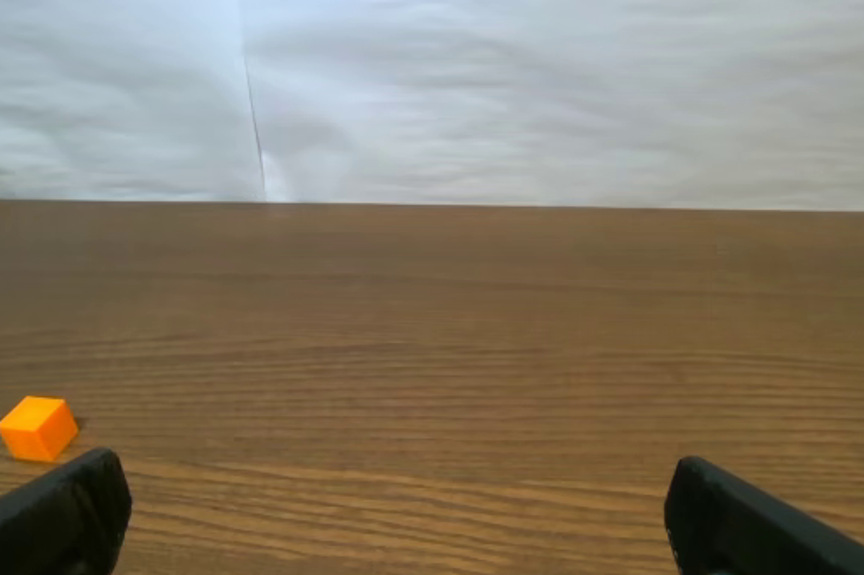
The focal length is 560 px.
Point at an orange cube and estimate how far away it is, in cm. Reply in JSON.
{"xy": [40, 429], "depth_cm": 31.5}
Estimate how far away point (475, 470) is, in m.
0.313
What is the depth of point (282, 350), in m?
0.410
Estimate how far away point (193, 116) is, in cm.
60.0
